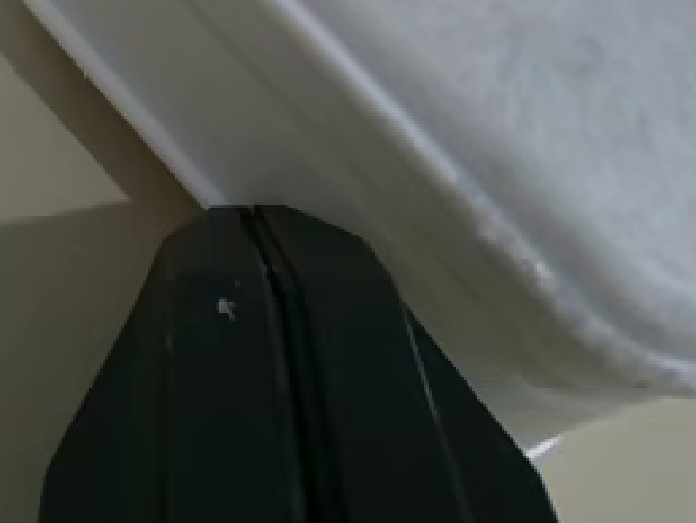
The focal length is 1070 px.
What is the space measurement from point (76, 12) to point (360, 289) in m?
0.043

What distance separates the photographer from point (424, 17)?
8.9 cm

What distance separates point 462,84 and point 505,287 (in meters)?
0.016

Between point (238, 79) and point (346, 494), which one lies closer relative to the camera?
point (346, 494)

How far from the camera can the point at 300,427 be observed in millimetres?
66

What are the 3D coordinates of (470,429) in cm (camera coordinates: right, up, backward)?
(0.7, -1.0, -6.9)

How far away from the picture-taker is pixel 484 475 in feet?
0.219

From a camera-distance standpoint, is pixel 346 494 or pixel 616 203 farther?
pixel 616 203

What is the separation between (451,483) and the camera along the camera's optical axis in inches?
2.51

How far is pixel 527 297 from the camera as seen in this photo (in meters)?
0.087

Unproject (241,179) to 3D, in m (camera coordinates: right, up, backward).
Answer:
(-0.010, 0.008, -0.097)

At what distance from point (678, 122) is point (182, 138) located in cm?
4.6

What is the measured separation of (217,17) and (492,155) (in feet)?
0.084

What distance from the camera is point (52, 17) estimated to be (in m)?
0.098

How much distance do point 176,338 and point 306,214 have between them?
2.0 centimetres

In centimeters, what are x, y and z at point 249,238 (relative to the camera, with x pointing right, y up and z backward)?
(-0.8, 0.2, -8.1)

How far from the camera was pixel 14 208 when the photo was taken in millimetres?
103

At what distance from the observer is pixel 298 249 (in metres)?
0.078

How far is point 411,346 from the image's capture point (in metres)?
0.071
